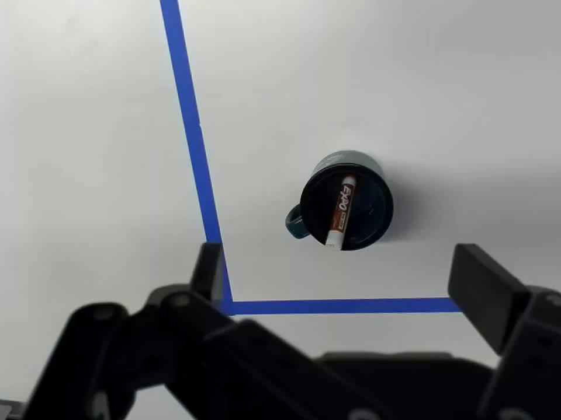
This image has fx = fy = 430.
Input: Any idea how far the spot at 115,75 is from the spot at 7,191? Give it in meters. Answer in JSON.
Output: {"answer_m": 0.274}
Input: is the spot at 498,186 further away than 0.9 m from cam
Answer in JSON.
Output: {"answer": false}
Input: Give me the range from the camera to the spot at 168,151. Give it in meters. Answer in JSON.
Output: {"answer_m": 0.588}
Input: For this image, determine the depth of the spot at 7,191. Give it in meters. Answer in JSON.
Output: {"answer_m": 0.651}
